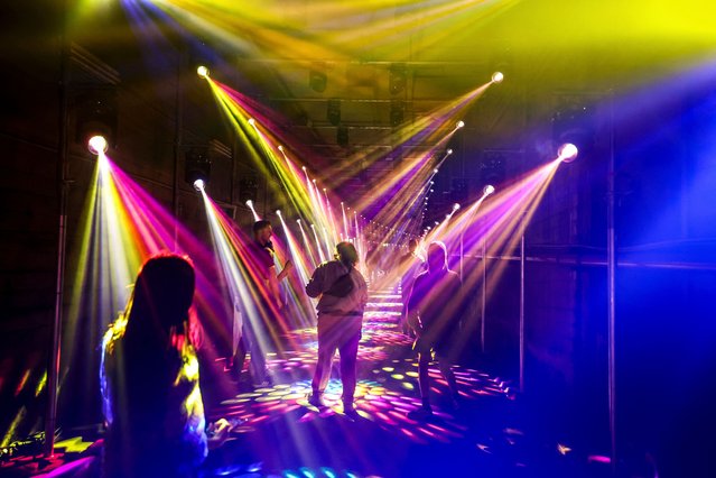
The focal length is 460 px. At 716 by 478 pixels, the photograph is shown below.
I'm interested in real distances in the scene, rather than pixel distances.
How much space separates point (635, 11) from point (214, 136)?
19.4 ft

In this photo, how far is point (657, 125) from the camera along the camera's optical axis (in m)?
4.50

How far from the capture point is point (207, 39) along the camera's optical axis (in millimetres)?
6836

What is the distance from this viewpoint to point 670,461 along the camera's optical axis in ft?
10.1

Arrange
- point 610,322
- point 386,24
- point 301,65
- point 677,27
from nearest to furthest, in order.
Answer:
point 610,322, point 677,27, point 386,24, point 301,65

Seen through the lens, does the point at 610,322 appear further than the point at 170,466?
Yes

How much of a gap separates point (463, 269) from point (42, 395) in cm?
793

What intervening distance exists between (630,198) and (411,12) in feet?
11.7

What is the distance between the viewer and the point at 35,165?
369 centimetres

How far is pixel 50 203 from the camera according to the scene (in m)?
3.88

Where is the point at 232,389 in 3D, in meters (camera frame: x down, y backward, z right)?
(1.71, -5.21, -1.42)

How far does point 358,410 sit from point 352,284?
128 cm

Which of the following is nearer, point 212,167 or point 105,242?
point 105,242

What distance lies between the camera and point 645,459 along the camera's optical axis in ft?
11.2

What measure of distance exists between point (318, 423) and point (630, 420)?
2641 millimetres

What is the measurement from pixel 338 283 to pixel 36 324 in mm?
2592

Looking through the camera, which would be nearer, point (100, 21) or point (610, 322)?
point (610, 322)

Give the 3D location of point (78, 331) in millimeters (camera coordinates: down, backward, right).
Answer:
(858, -4258, -2589)

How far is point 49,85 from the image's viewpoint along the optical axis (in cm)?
381

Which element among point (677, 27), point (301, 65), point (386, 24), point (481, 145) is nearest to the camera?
point (677, 27)

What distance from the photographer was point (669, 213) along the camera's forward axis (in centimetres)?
423

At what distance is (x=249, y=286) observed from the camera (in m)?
5.16

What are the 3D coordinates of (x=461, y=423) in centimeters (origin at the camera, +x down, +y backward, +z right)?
(171, -427, 96)
